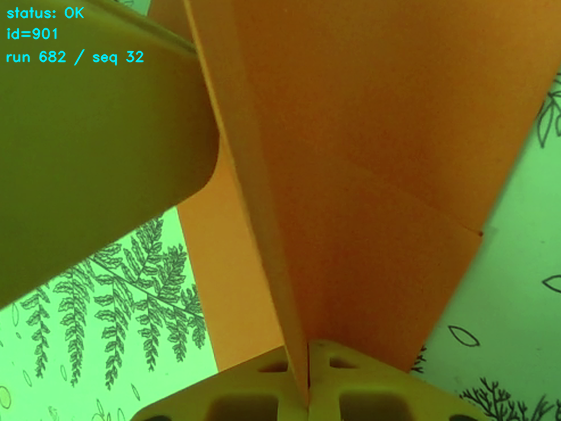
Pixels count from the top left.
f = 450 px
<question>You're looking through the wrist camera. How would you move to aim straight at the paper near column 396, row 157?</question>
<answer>Move the gripper 17mm to the right and 41mm up.</answer>
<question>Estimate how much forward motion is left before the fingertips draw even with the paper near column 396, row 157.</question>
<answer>About 12mm, forward only.</answer>
